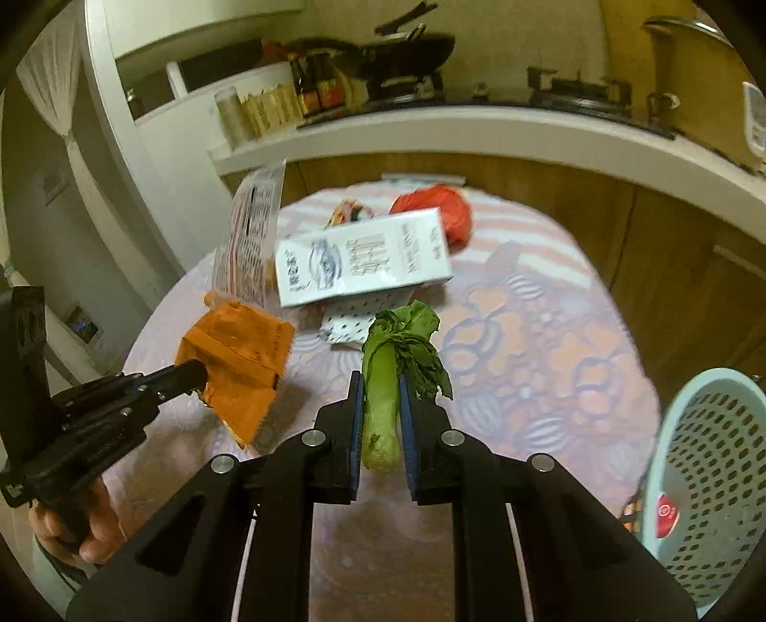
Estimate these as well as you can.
<question>What's farther from the viewpoint: the white carton near (363, 258) or the green vegetable stalk near (383, 383)? Reply in plain English.</question>
<answer>Of the white carton near (363, 258) and the green vegetable stalk near (383, 383), the one sitting further away is the white carton.</answer>
<question>How much length does the white carton near (363, 258) have? Measure in cm. Reply in plain English.</question>
<answer>In the real world, the longest dimension of the white carton near (363, 258) is about 13.2 centimetres.</answer>
